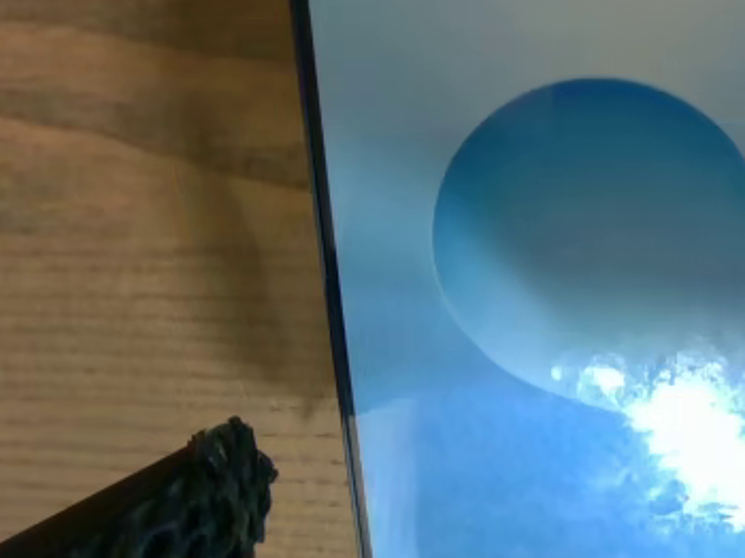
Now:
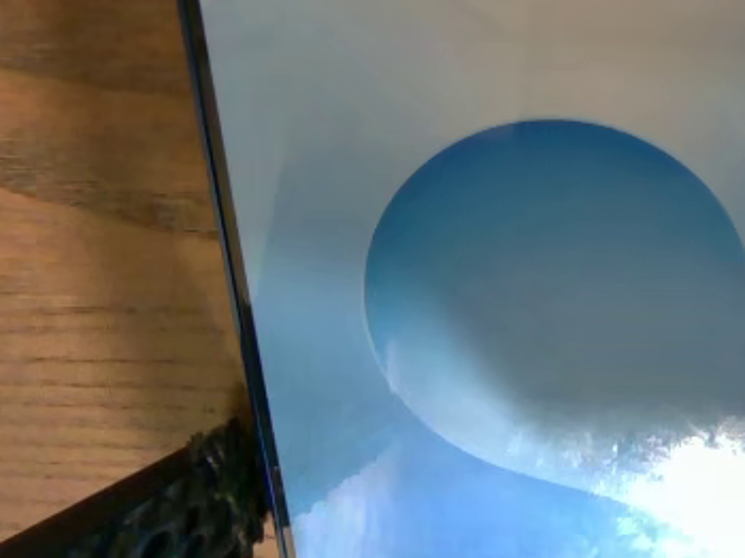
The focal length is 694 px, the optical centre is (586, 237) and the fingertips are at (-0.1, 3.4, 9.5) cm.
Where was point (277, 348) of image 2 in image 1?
[356, 286]
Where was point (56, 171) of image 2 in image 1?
[170, 128]
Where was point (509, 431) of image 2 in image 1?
[551, 356]
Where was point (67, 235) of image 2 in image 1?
[176, 184]
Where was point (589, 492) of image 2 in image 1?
[622, 414]
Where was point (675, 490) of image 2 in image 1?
[697, 413]
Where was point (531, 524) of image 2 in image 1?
[568, 445]
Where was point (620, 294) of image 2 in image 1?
[653, 232]
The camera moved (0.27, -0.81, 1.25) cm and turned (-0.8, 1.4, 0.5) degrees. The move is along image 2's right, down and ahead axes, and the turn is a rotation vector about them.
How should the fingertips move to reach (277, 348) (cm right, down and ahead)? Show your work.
Same point in image 1: (356, 286)
Lens distortion: small
Corrected for the turn = (356, 286) rotated by (0.8, -1.4, -0.5) degrees = (338, 279)
Shift in y = 279 − 348 = -69 px
Pixels from centre = 279 − 237 = 42 px
Depth = (focal length × move down − pixels from centre × move ahead) ÷ shift = (694 × (-0.81) − 42 × 1.25) ÷ (-69) = (-562.14 − 52.5) ÷ (-69) = -614.64 ÷ (-69) = 8.9 cm
Right of the camera = (x − centre x) × depth ÷ focal length = (277 − 586) × 8.9 ÷ 694 = -4.0 cm
Down from the camera = (y − centre y) × depth ÷ focal length = (348 − 237) × 8.9 ÷ 694 = 1.4 cm
From the fingertips = (right, down, depth) − fingertips = (-4.0, 1.4, 8.9) − (-0.1, 3.4, 9.5) = (-3.9, -2.0, -0.6) cm
Would the fingertips close on that exact spot? no
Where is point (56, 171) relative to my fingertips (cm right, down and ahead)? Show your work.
Same point in image 1: (170, 128)
Lens distortion: small
Corrected for the turn = (170, 128) rotated by (0.8, -1.4, -0.5) degrees = (145, 120)
Shift in x = 145 − 56 = 89 px
Pixels from centre = 145 − 586 = -441 px
Depth = (focal length × move right − pixels from centre × move ahead) ÷ shift = (694 × 0.27 − (-441) × 1.25) ÷ 89 = (187.38 − (-551.25)) ÷ 89 = 738.63 ÷ 89 = 8.3 cm
Right of the camera = (x − centre x) × depth ÷ focal length = (56 − 586) × 8.3 ÷ 694 = -6.3 cm
Down from the camera = (y − centre y) × depth ÷ focal length = (171 − 237) × 8.3 ÷ 694 = -0.8 cm
From the fingertips = (right, down, depth) − fingertips = (-6.3, -0.8, 8.3) − (-0.1, 3.4, 9.5) = (-6.2, -4.2, -1.2) cm
Would the fingertips close on that exact spot? no
